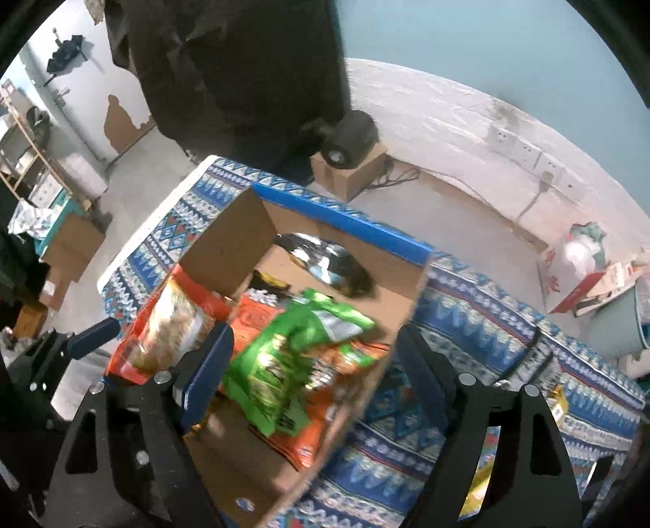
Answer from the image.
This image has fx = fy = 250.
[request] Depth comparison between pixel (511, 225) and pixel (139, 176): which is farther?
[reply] Pixel (139, 176).
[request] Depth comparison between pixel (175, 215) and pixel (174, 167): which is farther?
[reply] Pixel (174, 167).
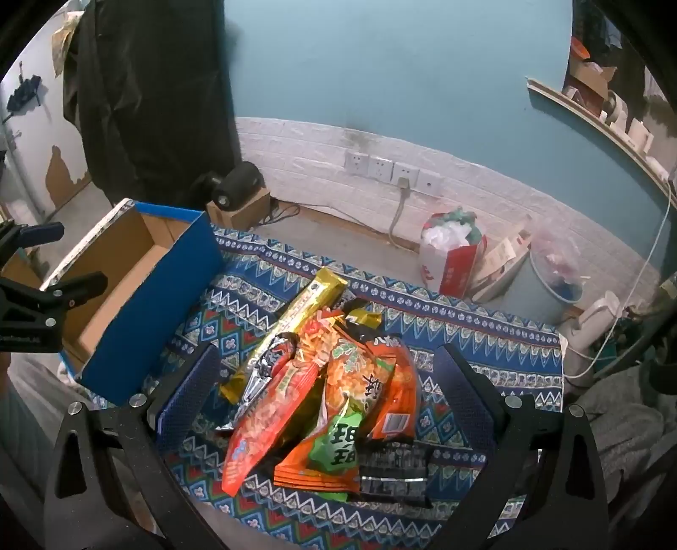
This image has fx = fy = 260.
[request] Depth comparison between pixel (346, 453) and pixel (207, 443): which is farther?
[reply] Pixel (207, 443).
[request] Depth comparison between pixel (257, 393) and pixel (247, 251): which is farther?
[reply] Pixel (247, 251).
